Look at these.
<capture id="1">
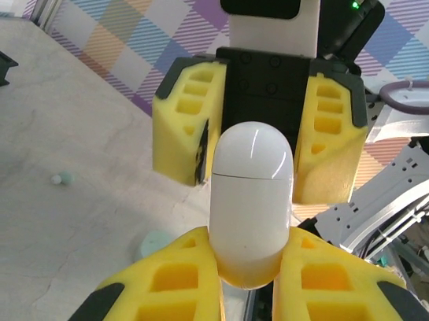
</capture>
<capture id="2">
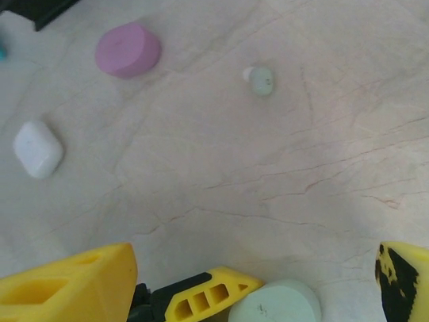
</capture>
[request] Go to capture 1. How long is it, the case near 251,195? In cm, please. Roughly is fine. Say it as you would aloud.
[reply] Four centimetres.
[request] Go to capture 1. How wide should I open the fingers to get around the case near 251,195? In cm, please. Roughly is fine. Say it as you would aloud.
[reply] Two centimetres.
